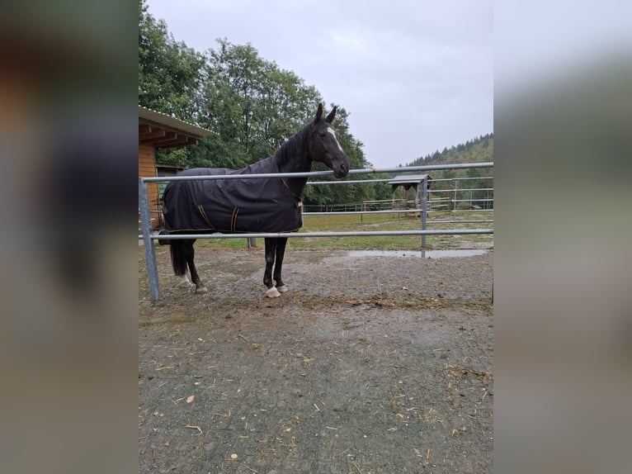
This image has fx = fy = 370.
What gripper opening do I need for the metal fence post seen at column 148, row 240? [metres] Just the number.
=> 0.091
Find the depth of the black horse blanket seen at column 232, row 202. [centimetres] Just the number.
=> 396.8
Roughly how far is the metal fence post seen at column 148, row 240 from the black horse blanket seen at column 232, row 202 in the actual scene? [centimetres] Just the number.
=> 101.1
